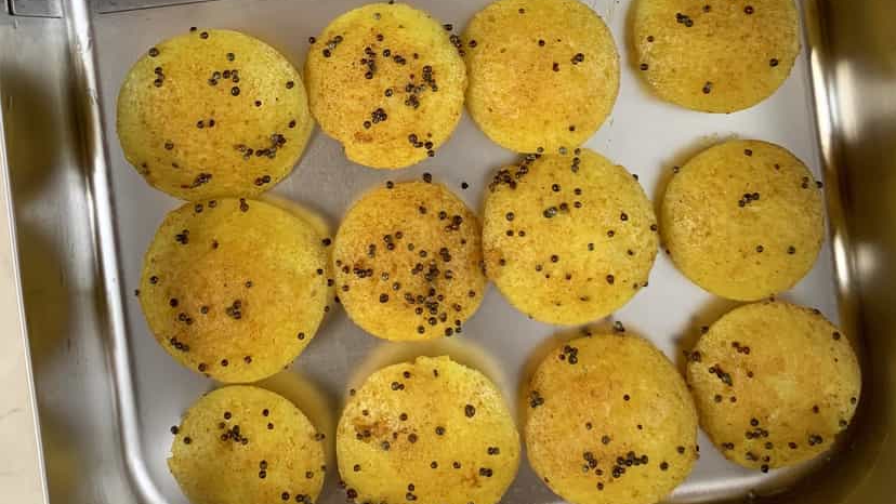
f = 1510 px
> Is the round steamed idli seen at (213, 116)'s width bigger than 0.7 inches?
yep
